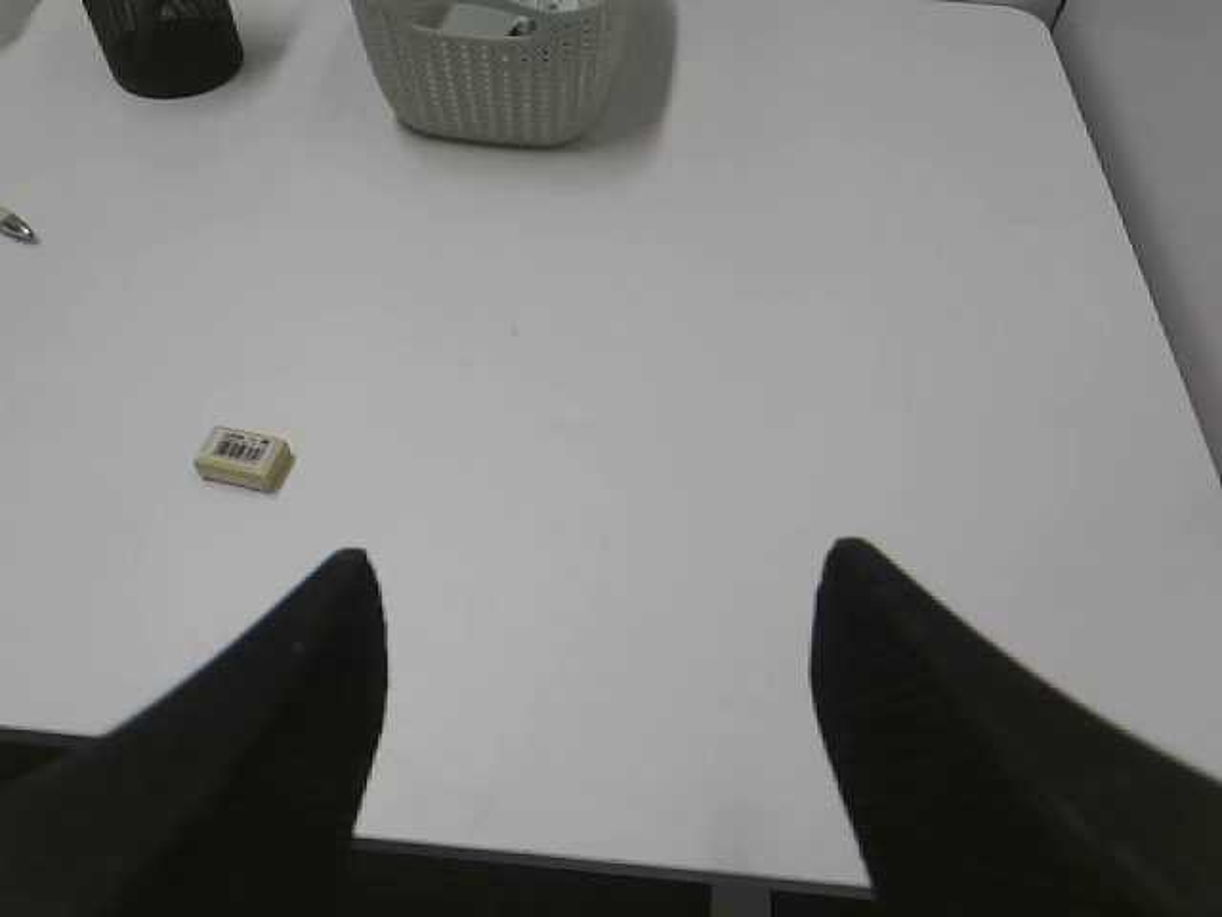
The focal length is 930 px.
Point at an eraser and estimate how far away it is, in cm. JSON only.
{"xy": [243, 457], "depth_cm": 39.0}
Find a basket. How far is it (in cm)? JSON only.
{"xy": [506, 86], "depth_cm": 49.8}
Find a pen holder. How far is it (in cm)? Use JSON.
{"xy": [167, 42], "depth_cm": 53.9}
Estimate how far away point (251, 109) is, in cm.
55.4
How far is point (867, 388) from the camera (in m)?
0.437
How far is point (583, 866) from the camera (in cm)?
31.9
